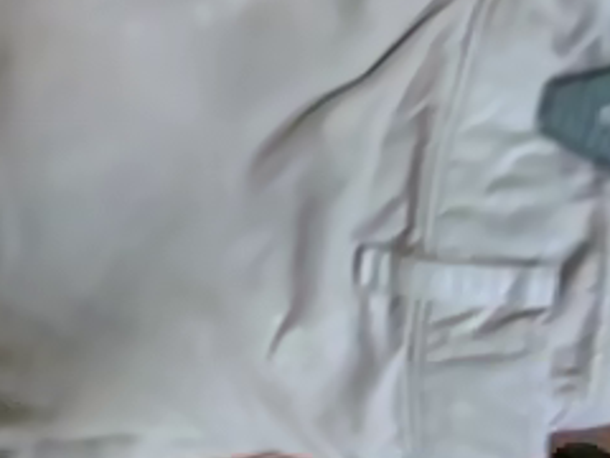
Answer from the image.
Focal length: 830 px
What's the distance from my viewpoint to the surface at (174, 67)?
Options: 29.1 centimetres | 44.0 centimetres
29.1 centimetres
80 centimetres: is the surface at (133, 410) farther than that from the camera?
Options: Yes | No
No
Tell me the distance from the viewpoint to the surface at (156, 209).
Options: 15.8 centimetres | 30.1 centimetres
30.1 centimetres
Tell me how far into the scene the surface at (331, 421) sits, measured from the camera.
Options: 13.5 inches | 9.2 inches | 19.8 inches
13.5 inches
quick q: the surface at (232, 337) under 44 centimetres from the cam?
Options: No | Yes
Yes
